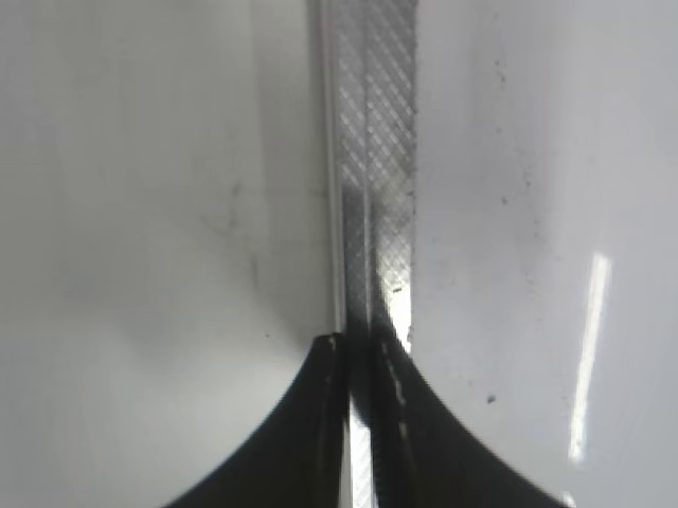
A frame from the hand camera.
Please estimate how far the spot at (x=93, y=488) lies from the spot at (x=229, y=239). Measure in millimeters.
70 mm or so.

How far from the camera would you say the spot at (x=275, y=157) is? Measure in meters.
It's 0.106 m away.

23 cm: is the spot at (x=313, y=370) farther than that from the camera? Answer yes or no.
No

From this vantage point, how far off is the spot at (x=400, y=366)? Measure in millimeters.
100 mm, roughly.

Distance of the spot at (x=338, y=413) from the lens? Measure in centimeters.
The depth is 8.4 cm.

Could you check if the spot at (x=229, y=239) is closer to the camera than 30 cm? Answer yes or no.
Yes

